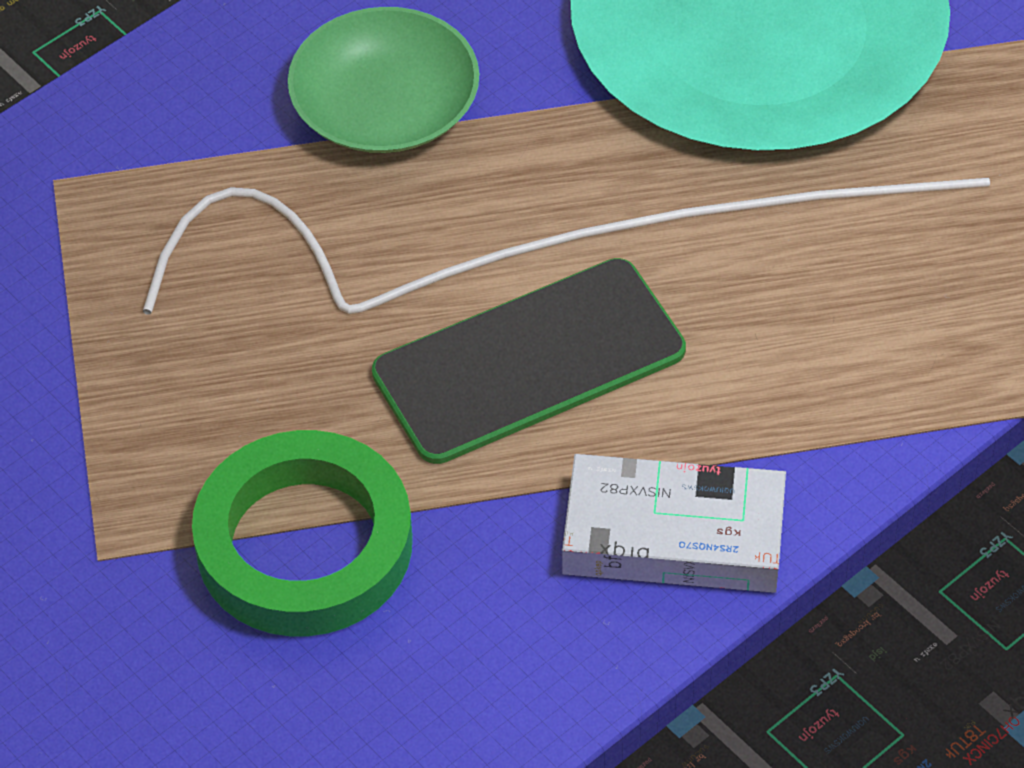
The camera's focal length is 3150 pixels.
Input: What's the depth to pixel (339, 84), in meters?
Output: 1.83 meters
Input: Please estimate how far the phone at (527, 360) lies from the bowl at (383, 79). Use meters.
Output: 0.22 meters
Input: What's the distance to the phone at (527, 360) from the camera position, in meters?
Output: 1.71 meters
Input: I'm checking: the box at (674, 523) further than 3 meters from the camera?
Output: No
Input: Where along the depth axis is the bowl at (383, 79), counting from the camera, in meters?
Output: 1.83 meters
